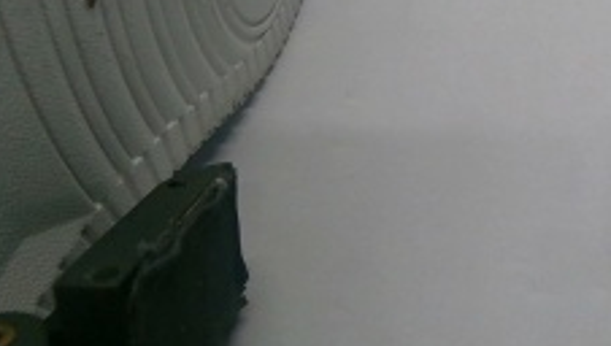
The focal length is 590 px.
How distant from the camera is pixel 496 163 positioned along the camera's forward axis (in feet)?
0.38

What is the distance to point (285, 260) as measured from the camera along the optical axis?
11.2 centimetres

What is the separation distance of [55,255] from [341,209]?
0.05 meters

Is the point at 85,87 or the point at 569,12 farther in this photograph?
the point at 569,12

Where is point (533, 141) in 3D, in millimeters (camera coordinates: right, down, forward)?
(48, -7, 117)

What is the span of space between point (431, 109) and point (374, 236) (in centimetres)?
3.4

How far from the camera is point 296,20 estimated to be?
154 millimetres

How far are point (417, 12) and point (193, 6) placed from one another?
0.06 meters

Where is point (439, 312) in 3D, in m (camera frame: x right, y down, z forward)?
(0.023, 0.024, 0.100)

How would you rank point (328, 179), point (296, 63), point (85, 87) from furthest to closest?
point (296, 63), point (328, 179), point (85, 87)

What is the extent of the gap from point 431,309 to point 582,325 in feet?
0.08

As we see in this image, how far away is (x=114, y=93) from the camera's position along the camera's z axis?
9.4 cm

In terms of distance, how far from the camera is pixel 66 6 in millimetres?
83

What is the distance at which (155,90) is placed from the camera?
0.10 meters

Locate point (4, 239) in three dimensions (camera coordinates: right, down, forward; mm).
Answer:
(-38, 8, 82)

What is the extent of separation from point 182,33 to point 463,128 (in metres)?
0.06

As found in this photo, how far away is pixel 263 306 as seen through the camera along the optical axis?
10.7 cm

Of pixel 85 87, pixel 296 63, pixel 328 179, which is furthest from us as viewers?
pixel 296 63

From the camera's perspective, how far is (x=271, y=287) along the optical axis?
0.356 ft

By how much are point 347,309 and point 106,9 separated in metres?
0.06

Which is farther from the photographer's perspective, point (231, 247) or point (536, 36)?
point (536, 36)

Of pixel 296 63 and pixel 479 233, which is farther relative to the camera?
pixel 296 63

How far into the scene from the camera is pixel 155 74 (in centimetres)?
10.4
